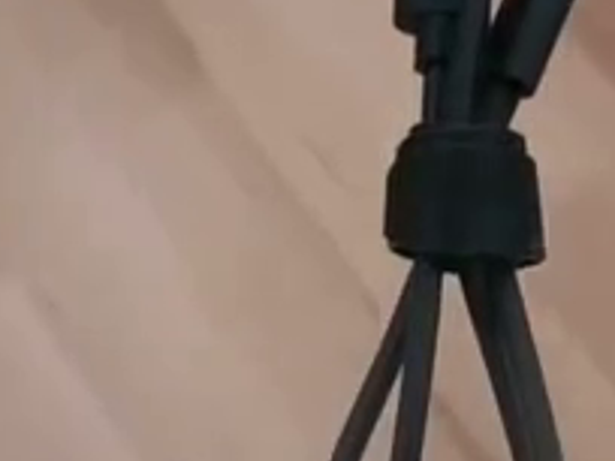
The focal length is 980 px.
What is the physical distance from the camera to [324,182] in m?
0.34

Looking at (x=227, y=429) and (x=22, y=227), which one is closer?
(x=227, y=429)

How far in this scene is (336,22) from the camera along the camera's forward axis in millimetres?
360

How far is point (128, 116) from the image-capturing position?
36.0 centimetres

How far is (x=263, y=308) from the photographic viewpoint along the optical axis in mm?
329

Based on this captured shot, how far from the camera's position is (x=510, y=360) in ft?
0.39

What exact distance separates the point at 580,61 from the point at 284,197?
113 mm

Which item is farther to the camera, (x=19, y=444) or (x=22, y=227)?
(x=22, y=227)

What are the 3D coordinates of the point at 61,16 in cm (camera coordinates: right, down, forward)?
(-8.4, -7.4, 37.6)

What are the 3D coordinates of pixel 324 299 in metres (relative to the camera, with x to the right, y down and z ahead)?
(0.006, 0.023, 0.327)

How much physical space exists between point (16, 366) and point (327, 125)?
13.0 centimetres

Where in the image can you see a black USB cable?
(474, 206)

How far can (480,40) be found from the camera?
125mm

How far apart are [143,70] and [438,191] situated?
0.855ft

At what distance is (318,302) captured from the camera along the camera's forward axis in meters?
0.33

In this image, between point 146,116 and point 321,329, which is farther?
point 146,116

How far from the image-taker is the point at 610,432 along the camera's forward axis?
11.72 inches
